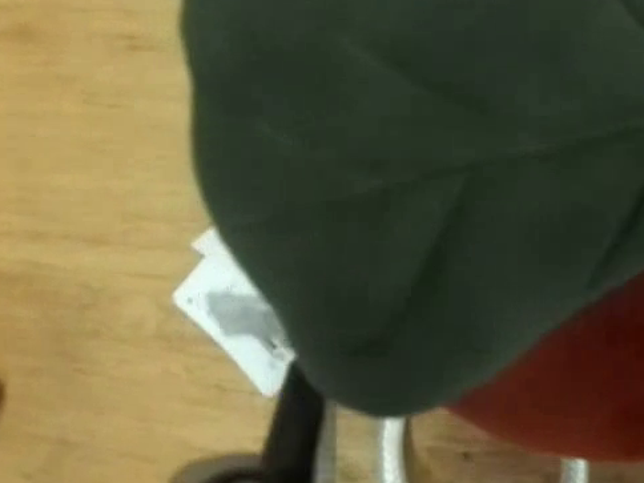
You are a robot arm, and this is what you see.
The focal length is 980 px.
Measure the straight-line distance from the surface at (308,417) to the surface at (25,141). No need to be exact. Answer in a sentence. Going straight from the surface at (308,417) to the surface at (25,141) covers 12 centimetres.
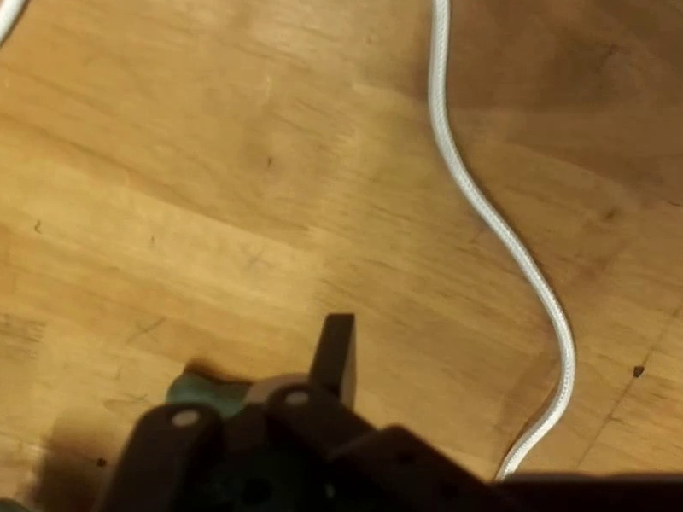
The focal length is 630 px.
Measure the straight-line distance from the surface at (269,66) to the surface at (165,240). No need to be exact. Answer in a sentence. Going straight from the surface at (269,66) to the surface at (165,240) covers 9 centimetres.
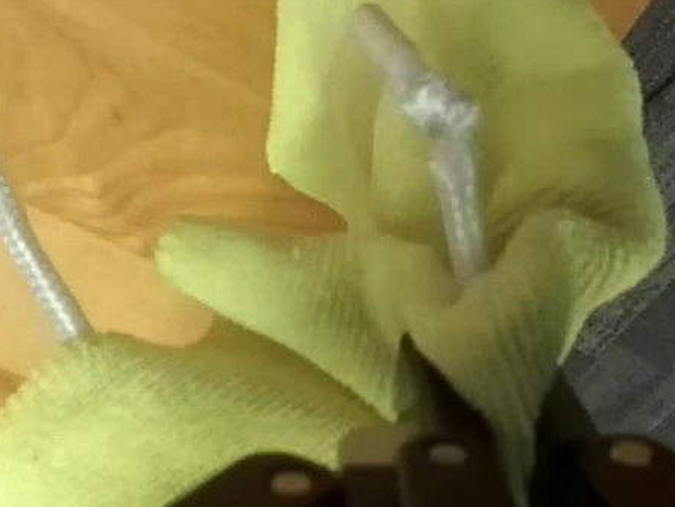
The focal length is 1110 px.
Measure the straight-line distance from the surface at (32,358) to the surface at (463,12). No need to be exact. Answer in a sentence. Going straight from the surface at (32,358) to the surface at (463,12) covers 32 centimetres.
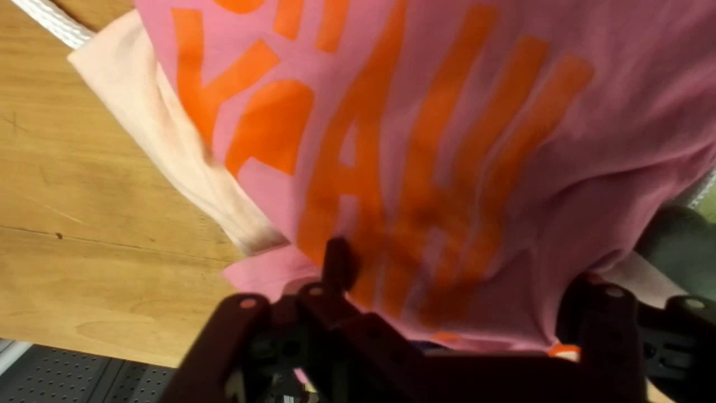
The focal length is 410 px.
Measure the straight-line distance from the surface at (677,60) to the surface at (201,162). No need to be exact. Answer in a sentence. Going straight from the surface at (677,60) to the surface at (201,162) covers 23 centimetres.
